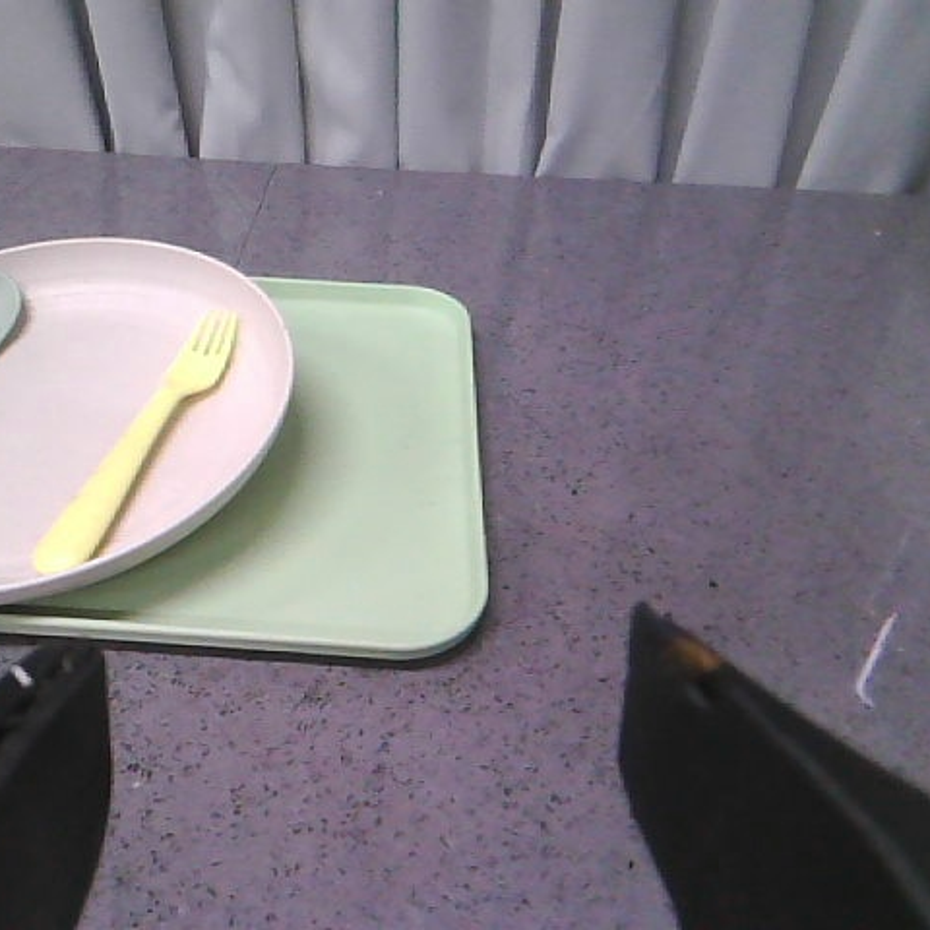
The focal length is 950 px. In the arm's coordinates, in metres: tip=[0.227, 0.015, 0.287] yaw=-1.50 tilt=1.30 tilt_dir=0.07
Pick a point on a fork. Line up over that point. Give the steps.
Fork: pixel (138, 444)
Where the gripper would land: below the image
Offset right in the image ≈ -0.098 m
Offset up in the image ≈ 0.270 m
Image right, in the arm's axes = (cos(yaw), sin(yaw)) = (cos(-1.50), sin(-1.50)) = (0.071, -0.997)
Image up, in the arm's axes = (-sin(yaw), cos(yaw)) = (0.997, 0.071)
Move = offset right × image right + offset up × image up = -0.098 × (0.071, -0.997) + 0.270 × (0.997, 0.071) = (0.262, 0.117) m
Goal = tip + move = (0.227, 0.015) + (0.262, 0.117) = (0.489, 0.132) m
Length of the move = √(0.262² + 0.117²) = 0.287 m
Lined up before the move (within 0.02 m)? 0.287 ≥ 0.02, so no
